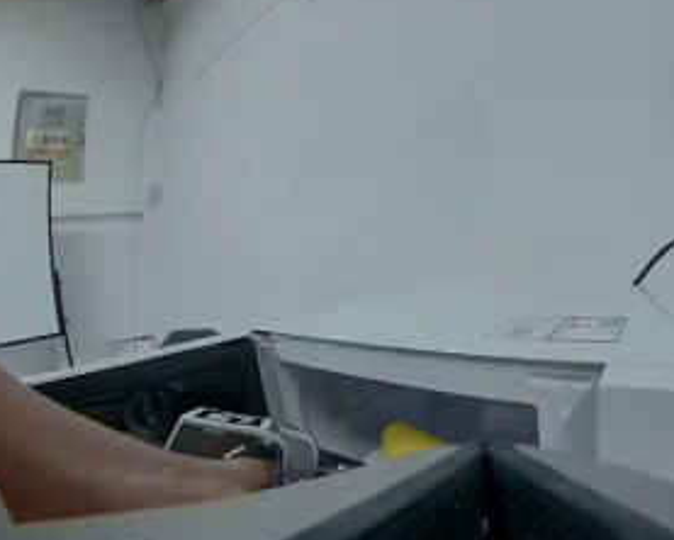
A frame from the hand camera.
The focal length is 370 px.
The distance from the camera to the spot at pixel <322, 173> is 111.7 cm.
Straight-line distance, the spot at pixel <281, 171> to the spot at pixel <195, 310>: 100.4 cm.
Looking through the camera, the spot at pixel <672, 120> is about 42.0 cm away.
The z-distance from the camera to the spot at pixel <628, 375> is 12.1 cm.
